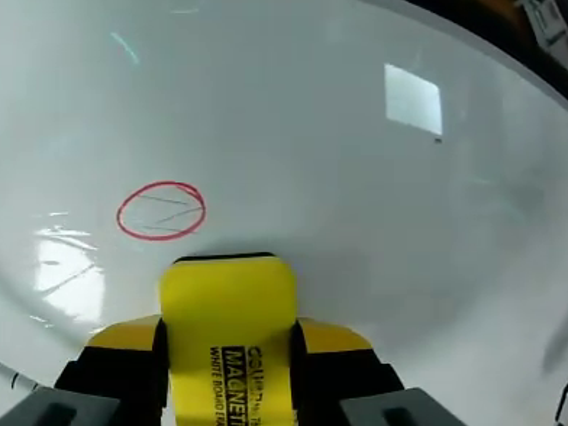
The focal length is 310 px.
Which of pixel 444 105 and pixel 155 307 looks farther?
pixel 444 105

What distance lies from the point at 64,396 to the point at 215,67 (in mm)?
143

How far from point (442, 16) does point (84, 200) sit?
0.255 meters

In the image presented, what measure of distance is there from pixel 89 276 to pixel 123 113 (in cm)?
7.8

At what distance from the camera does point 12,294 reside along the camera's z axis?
0.348ft

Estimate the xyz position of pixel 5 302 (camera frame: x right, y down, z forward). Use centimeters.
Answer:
(-14.1, 5.2, 10.5)

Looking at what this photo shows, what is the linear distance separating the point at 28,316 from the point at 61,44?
0.150 meters

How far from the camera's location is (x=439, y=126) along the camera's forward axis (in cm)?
15.5

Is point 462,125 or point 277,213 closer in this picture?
point 277,213

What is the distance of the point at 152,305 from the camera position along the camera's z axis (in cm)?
12.2

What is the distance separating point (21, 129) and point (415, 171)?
0.209 metres

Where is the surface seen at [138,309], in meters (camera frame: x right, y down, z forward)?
(-0.063, 0.045, 0.121)

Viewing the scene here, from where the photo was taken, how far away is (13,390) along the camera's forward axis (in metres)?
0.101

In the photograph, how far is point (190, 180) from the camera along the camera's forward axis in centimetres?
12.8

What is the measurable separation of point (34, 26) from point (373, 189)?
217mm

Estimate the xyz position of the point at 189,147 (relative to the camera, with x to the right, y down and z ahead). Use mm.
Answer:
(-42, -29, 128)

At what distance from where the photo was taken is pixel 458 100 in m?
0.160

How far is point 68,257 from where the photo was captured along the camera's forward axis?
4.52 inches

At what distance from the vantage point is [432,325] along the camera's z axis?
0.150 metres

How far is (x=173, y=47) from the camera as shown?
0.421 feet

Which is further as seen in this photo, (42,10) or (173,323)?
(42,10)
